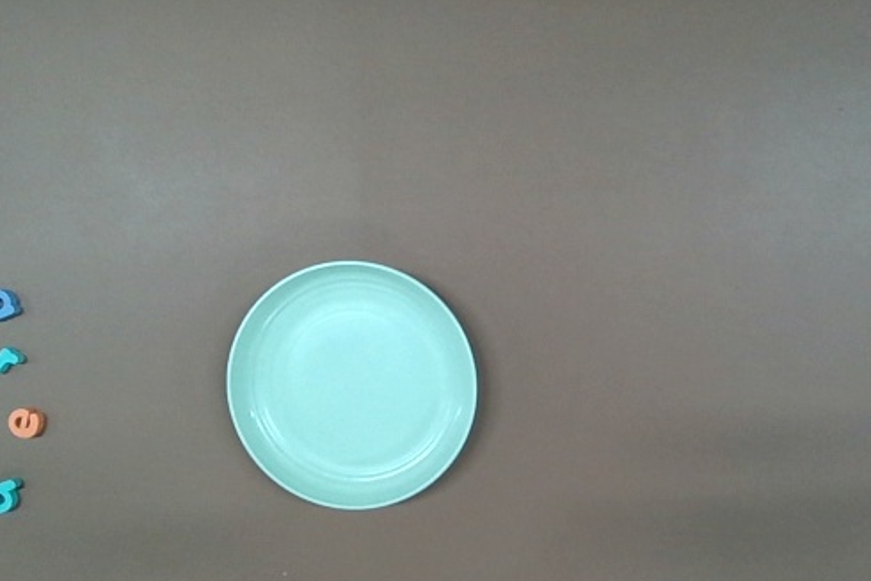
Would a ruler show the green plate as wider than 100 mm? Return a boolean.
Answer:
true
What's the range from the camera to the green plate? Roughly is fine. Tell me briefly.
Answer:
The green plate sits 565 mm from the camera.
